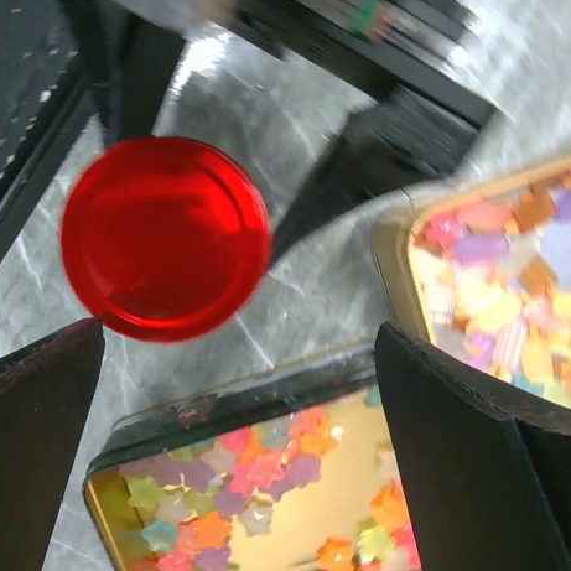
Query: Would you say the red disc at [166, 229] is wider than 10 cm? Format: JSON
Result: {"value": false}
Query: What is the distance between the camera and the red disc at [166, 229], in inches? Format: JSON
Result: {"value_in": 6}
